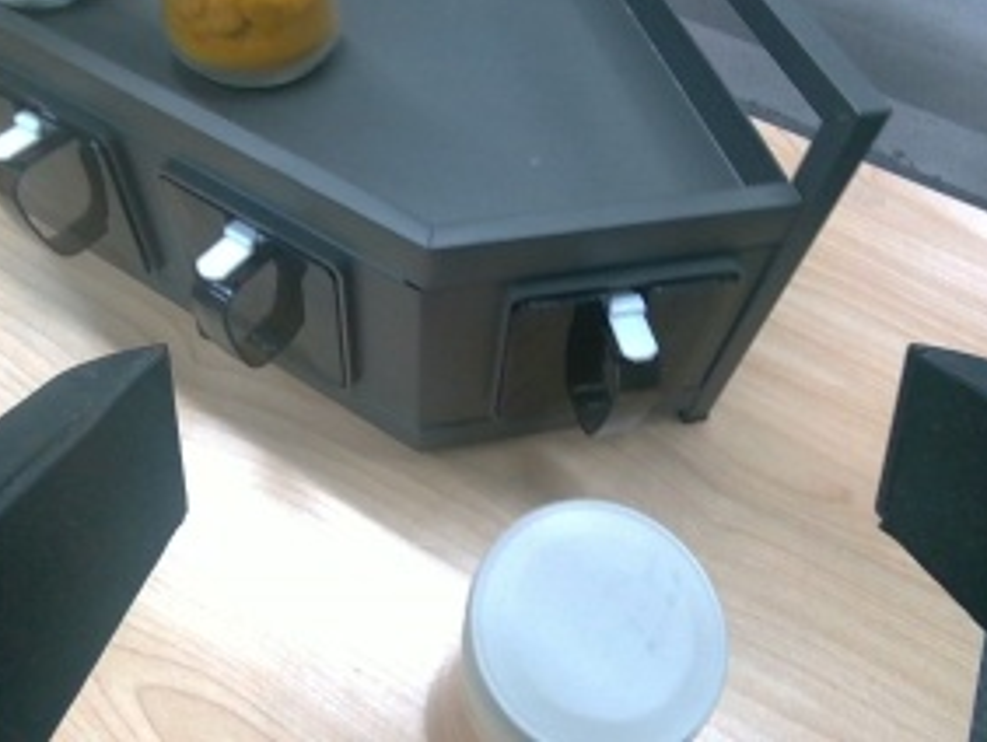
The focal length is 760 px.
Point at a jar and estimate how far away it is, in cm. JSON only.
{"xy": [593, 624], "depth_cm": 15.4}
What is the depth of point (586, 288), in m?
0.236
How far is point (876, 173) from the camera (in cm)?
45.7
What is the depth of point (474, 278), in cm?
22.6
